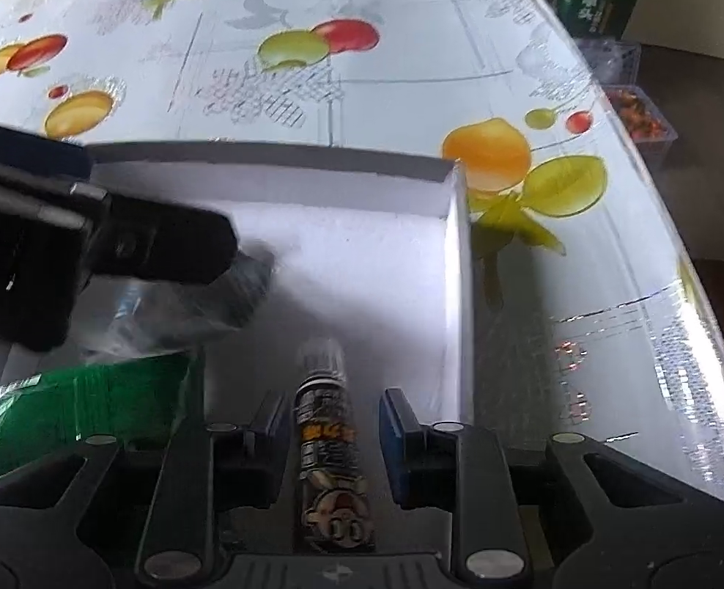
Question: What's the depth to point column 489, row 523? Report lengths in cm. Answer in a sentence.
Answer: I'd say 6.6 centimetres.

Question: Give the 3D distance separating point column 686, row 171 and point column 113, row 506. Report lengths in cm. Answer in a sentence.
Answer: It's about 168.2 centimetres.

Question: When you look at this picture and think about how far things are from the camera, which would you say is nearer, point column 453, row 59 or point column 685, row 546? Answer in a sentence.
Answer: The closer one is point column 685, row 546.

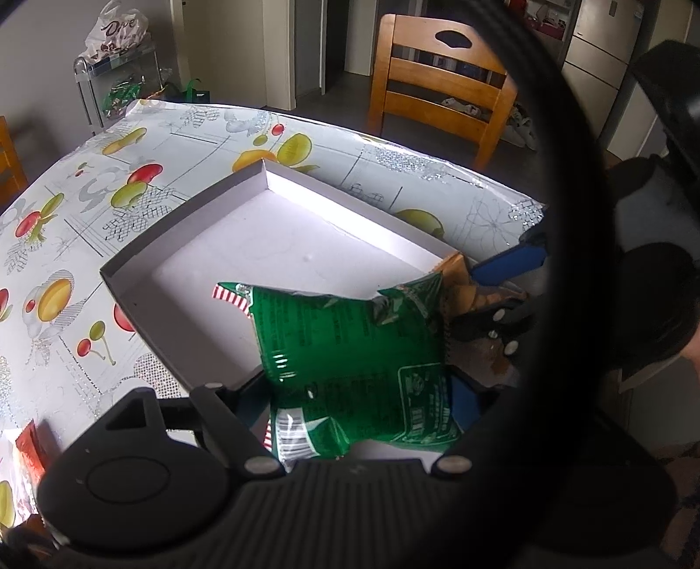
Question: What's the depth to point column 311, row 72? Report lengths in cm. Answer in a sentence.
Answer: I'd say 209.6 centimetres.

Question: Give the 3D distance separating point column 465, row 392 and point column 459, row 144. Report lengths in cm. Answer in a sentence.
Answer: It's about 213.6 centimetres.

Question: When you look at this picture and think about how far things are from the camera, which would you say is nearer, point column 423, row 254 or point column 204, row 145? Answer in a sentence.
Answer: The closer one is point column 423, row 254.

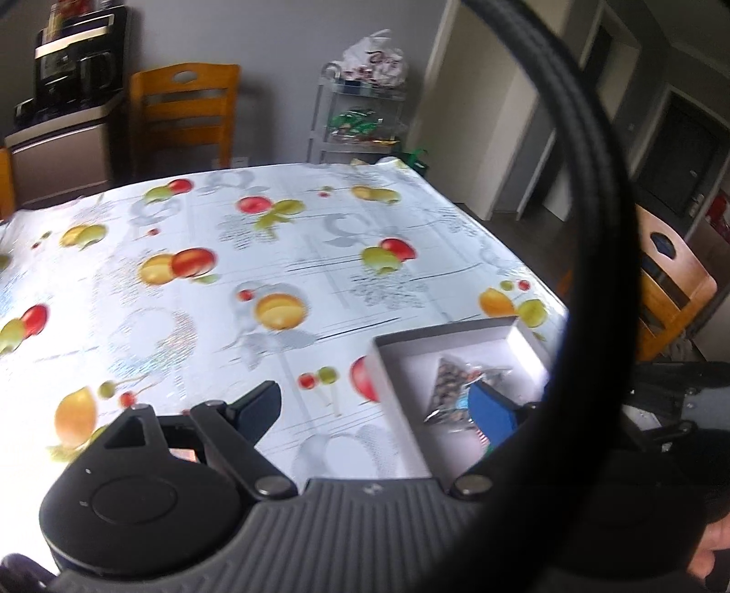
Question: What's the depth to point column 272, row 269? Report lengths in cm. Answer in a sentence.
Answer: I'd say 39.6 centimetres.

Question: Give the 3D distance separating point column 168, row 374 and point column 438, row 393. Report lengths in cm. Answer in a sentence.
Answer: It's about 25.3 centimetres.

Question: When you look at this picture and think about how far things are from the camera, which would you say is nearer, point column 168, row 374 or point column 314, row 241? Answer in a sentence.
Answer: The closer one is point column 168, row 374.

